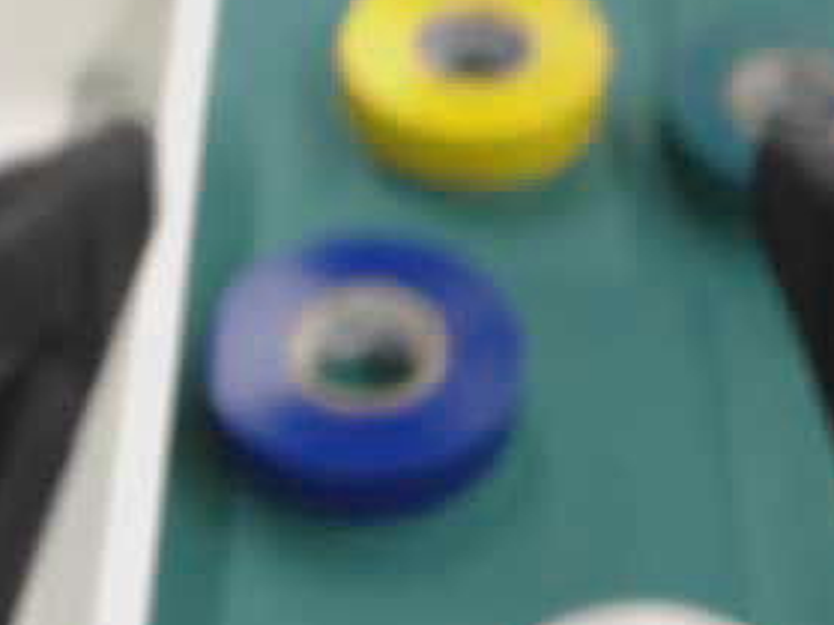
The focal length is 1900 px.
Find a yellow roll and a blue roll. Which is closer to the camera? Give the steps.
Yellow roll: pixel (476, 58), depth ≈ 52.8 cm
Blue roll: pixel (369, 357), depth ≈ 46.3 cm
Comparison: 46.3 < 52.8
Closer to the camera: blue roll
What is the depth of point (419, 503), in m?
0.43
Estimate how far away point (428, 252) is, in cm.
46.4
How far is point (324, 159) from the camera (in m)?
0.52
